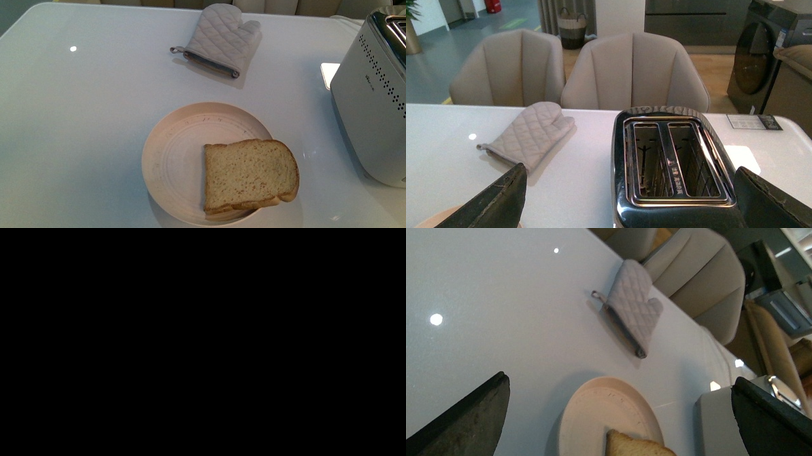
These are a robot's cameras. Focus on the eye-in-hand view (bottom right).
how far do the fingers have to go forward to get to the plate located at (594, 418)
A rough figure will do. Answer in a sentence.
Only counting the approach direction, the plate located at (594, 418) is forward of the fingertip plane by 22 centimetres.
